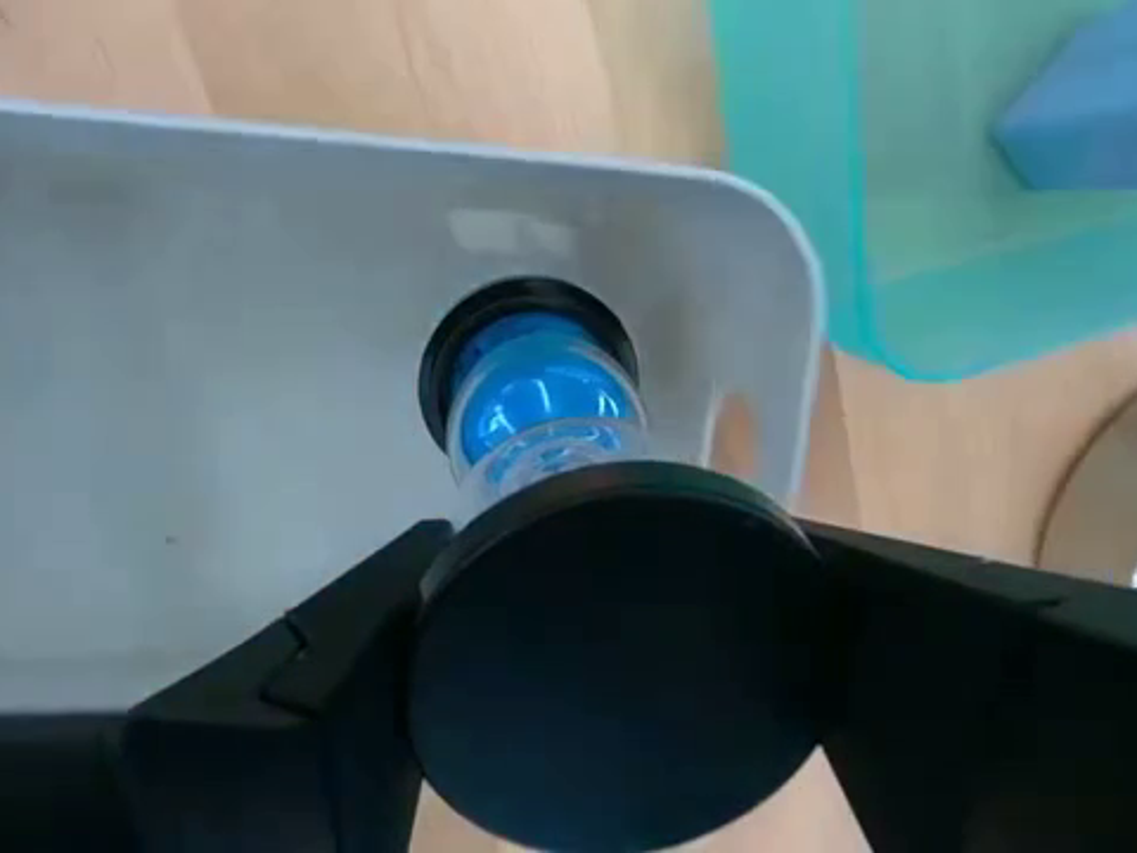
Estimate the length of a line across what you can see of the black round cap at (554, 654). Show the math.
Physical size ~ 4.1 cm
Edge pixels: (415, 650), (810, 664)
Apparent size = sqrt((810 - 415)**2 + (664 - 650)**2) = 395 px
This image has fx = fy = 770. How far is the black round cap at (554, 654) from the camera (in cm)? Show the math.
Depth = focal length * physical size / apparent size = 770 * 4.1 / 395 = 8.0 cm
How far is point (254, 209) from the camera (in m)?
0.182
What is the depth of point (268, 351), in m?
0.192
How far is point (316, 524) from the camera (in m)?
0.206
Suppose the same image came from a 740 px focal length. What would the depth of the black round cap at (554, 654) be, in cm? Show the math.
Depth = focal length * physical size / apparent size = 740 * 4.1 / 395 = 7.7 cm
